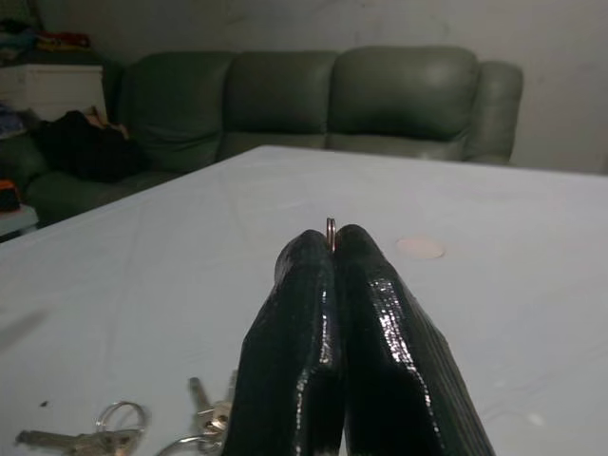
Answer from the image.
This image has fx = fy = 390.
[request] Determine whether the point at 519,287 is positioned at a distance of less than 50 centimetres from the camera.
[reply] yes
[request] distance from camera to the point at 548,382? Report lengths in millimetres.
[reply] 212 millimetres
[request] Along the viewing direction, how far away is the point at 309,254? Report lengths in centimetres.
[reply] 8.1 centimetres
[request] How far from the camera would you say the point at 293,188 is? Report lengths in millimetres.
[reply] 548 millimetres
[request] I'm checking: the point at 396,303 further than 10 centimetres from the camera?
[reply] no
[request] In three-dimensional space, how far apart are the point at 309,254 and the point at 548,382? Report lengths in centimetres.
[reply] 20.6 centimetres
